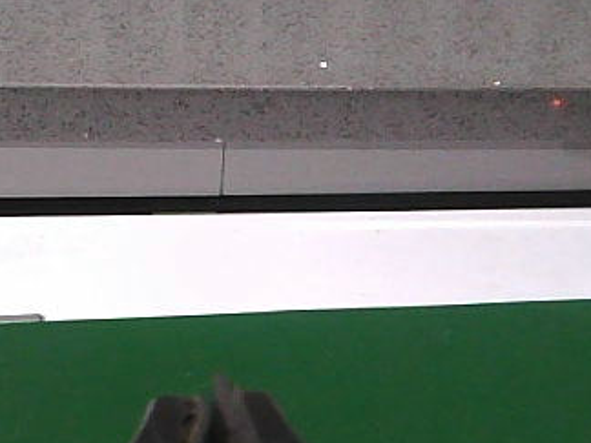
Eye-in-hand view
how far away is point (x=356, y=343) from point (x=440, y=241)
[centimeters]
21.3 cm.

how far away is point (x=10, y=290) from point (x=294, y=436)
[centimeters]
44.8 cm.

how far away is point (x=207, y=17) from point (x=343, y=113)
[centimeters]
13.9 cm.

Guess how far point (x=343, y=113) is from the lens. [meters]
0.581 m.

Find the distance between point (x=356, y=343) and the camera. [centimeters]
40.9 cm.

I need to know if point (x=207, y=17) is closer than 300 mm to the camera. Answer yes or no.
No.

